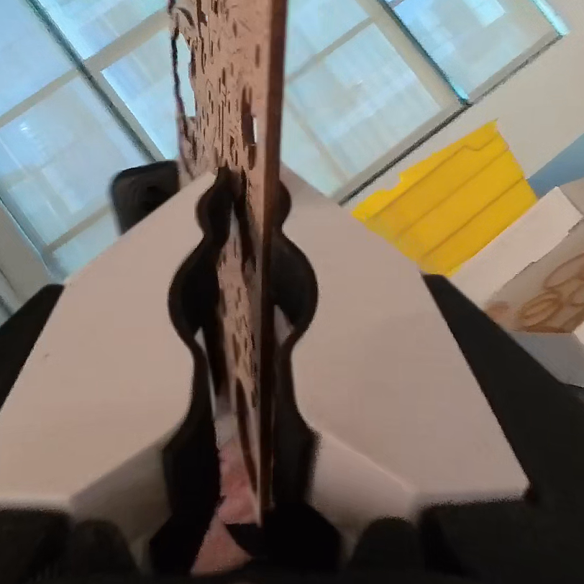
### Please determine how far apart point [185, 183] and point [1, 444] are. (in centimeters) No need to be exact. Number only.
15

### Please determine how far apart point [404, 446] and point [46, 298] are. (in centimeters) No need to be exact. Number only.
6

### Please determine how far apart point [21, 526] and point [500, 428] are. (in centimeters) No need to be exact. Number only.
6

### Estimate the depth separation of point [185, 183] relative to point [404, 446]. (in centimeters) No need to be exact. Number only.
14

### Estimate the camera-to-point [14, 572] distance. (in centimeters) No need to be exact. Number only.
6

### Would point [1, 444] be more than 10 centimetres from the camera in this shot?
No.

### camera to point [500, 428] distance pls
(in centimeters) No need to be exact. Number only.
8

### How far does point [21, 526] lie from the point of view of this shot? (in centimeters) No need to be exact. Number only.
6

